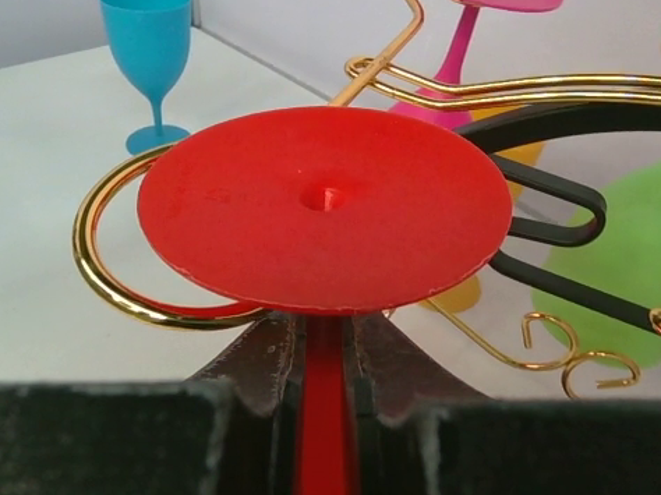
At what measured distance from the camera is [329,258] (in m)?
0.100

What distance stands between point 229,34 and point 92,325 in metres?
0.612

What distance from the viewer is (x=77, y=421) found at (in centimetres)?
3.4

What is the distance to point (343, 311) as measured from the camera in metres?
0.094

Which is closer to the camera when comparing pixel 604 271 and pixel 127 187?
pixel 604 271

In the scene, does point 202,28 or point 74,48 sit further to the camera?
point 202,28

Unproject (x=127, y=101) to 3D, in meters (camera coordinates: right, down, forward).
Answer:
(-0.256, -0.185, 0.678)

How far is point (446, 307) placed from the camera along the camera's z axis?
47.2 centimetres

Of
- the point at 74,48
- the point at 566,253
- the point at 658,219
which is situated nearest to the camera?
the point at 658,219

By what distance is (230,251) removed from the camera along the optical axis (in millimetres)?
100

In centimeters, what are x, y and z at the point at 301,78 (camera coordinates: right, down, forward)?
(-4.2, -25.0, 79.4)

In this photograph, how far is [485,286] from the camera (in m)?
0.498

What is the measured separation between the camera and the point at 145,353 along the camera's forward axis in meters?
0.407

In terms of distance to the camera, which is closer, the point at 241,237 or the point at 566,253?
the point at 241,237

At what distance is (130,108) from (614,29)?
539mm

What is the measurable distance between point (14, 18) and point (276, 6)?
36.7cm

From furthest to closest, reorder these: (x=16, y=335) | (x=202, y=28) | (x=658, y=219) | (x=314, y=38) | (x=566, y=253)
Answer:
1. (x=202, y=28)
2. (x=314, y=38)
3. (x=16, y=335)
4. (x=566, y=253)
5. (x=658, y=219)

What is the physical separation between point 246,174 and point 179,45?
17.85 inches

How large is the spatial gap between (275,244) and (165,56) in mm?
472

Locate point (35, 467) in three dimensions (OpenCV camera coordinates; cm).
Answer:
(-1.7, 1.3, 3.2)

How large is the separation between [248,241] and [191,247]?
0.010 m

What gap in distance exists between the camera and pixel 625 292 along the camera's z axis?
10.66 inches

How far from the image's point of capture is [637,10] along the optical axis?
448 mm
